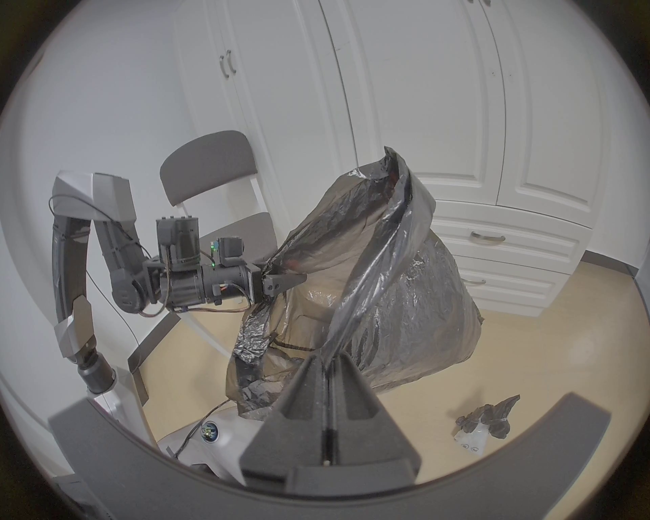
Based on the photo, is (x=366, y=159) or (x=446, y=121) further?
(x=366, y=159)

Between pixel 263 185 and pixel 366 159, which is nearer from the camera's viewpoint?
pixel 366 159

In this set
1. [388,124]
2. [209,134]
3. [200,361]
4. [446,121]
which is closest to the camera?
[446,121]

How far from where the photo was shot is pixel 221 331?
763 millimetres

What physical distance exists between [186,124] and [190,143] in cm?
34.4

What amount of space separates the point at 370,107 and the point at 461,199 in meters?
0.344

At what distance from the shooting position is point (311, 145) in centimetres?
49.3

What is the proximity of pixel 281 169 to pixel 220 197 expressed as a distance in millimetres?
502

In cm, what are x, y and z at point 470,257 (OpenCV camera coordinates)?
(47.2, -1.3, 46.9)

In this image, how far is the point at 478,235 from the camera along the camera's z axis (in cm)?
40.8

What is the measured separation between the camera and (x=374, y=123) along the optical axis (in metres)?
0.375

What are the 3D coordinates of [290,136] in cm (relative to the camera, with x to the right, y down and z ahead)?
(-11.4, -41.0, 49.8)

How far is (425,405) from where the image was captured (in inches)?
15.28

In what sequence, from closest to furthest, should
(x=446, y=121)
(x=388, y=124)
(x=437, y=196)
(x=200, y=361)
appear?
(x=446, y=121) < (x=388, y=124) < (x=437, y=196) < (x=200, y=361)

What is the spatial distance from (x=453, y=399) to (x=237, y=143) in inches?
44.56

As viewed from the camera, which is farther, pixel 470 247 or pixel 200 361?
pixel 200 361

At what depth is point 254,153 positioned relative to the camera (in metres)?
0.602

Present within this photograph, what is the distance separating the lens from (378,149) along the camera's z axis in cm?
41.9

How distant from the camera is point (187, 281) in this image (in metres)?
0.198

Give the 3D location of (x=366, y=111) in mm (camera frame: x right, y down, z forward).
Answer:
(108, -386, 361)

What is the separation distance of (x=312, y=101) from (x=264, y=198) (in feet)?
1.477

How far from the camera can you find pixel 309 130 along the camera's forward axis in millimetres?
460

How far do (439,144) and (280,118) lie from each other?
1.585 feet
